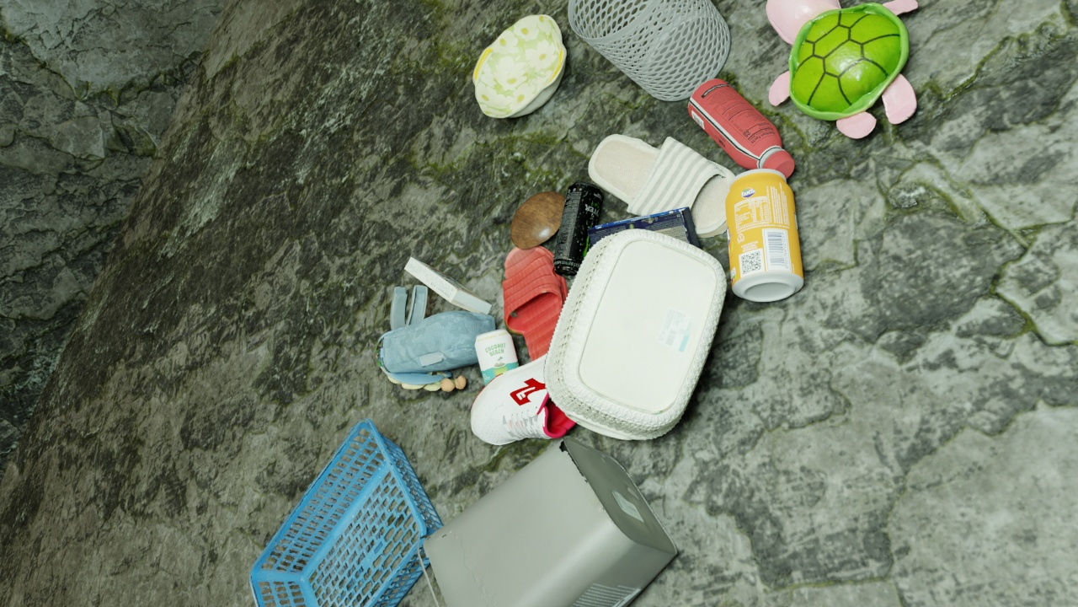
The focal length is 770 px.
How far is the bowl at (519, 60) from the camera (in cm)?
130.7
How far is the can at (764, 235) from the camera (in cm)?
90.3
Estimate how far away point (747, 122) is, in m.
0.95
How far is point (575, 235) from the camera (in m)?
1.09
